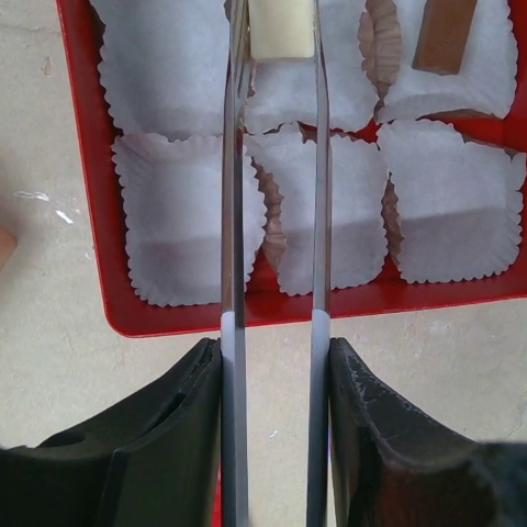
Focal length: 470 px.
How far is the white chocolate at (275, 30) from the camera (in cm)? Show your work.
True size: about 2.0 cm
Edges: (250, 30), (313, 30)
Apparent size = 313 - 250 = 63 px
Distance = focal length * true size / apparent size = 470 * 2.0 / 63 = 14.9 cm
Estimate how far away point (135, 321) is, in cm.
20.6
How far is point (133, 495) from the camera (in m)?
0.063
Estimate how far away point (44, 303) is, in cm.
25.3
